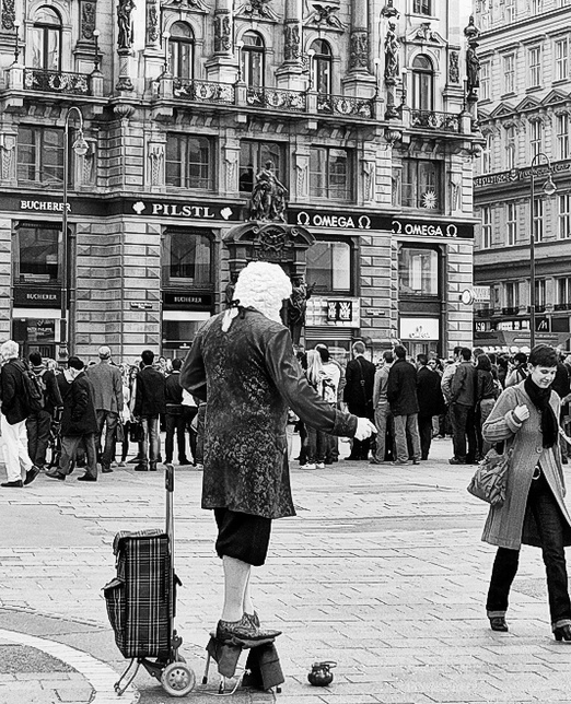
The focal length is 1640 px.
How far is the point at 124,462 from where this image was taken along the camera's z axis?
28.1 m

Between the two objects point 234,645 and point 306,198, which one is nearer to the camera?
point 234,645

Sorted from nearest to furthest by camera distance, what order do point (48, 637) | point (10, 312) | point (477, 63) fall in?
point (48, 637) < point (10, 312) < point (477, 63)

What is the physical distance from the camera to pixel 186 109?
57942 mm

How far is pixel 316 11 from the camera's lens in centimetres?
6247

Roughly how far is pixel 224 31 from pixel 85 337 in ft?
40.4

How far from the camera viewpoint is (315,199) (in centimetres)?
6162

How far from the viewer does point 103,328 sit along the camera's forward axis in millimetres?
58109

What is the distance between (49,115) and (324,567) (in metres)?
45.1

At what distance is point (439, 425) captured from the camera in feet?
124

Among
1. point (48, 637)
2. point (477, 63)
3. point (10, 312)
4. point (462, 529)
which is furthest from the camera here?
point (477, 63)

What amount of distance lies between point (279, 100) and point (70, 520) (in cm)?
4466

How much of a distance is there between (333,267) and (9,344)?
39.3m

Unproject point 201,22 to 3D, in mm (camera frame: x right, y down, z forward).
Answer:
(-3077, -12102, 59789)

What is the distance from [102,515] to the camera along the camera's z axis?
1828 cm

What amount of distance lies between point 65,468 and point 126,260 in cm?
3340

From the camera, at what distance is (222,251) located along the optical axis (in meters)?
59.1

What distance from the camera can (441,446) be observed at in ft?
113

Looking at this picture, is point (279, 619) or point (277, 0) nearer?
point (279, 619)

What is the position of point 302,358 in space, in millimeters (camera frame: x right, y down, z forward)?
(376, 132, 36350)

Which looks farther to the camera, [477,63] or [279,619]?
[477,63]

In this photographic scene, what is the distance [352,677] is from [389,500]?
1214 cm

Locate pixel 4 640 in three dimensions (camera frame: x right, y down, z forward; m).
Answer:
(-1.63, 1.67, 9.64)
